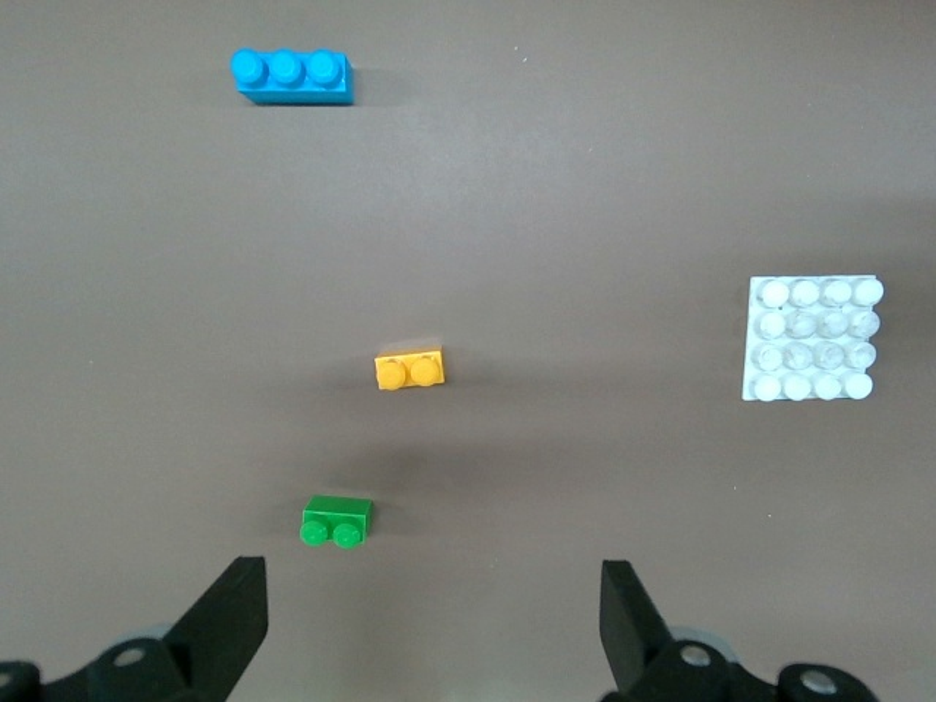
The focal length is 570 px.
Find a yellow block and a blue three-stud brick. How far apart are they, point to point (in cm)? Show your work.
Yellow block: at (401, 369), depth ≈ 53.0 cm
Blue three-stud brick: at (284, 76), depth ≈ 47.4 cm
Offset in the image plane ≈ 26.4 cm
Depth offset = 53.0 − 47.4 = 5.6 cm
Straight-line distance = √(offset in the image plane² + depth offset²) = √(26.4² + 5.6²) = 27.0 cm
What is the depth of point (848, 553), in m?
0.63
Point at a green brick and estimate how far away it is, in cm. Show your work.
Position in the image: (340, 519)
Opposite edges: (303, 520), (369, 523)
Span in pixels = √((369 − 303)² + (523 − 520)²) = 66 px
Physical span ≈ 6.4 cm
Depth = focal length × physical span ÷ span in pixels = 570 × 6.4 ÷ 66 = 55.3 cm
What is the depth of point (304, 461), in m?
0.59
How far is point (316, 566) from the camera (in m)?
0.61
